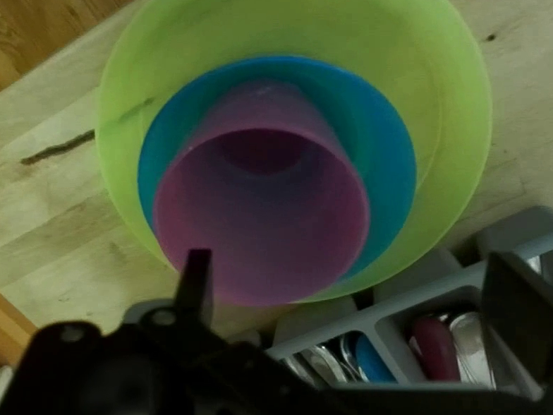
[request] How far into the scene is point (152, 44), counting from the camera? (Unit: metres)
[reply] roughly 0.23 metres
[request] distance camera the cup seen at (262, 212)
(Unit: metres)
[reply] roughly 0.23 metres
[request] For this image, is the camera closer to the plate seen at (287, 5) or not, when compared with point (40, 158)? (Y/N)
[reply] Y
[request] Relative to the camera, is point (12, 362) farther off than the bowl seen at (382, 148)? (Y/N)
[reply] Y
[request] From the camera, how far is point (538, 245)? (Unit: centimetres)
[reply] roughly 25 centimetres
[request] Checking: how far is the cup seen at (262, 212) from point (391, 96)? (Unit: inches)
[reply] roughly 3 inches
